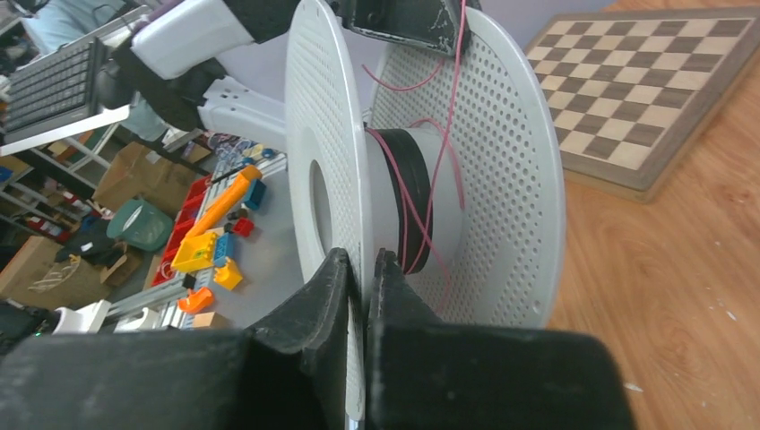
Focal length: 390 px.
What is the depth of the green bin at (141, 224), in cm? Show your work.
Physical size ≈ 32.4 cm
Edges: (133, 246), (149, 203)
Apparent size = √((149 − 133)² + (246 − 203)²) = 46 px
Depth = focal length × physical size / apparent size = 390 × 32.4 / 46 = 274.7 cm
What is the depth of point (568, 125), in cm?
49.0
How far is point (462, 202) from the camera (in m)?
0.183
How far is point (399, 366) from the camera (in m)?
0.031
